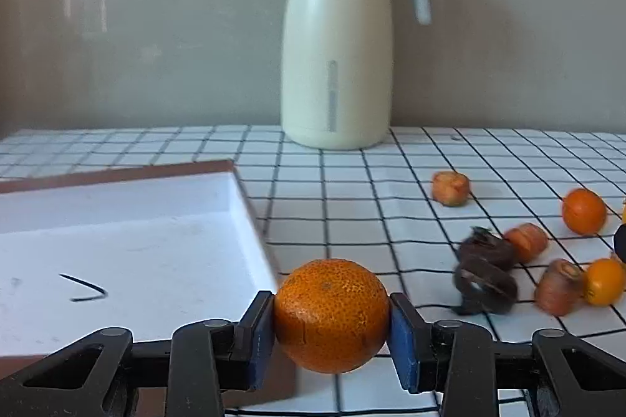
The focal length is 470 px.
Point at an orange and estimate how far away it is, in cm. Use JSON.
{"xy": [330, 307], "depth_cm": 13.3}
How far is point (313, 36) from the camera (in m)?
0.497
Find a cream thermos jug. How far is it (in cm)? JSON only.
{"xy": [337, 18], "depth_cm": 48.6}
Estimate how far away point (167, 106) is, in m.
0.643
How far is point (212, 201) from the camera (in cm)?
37.8
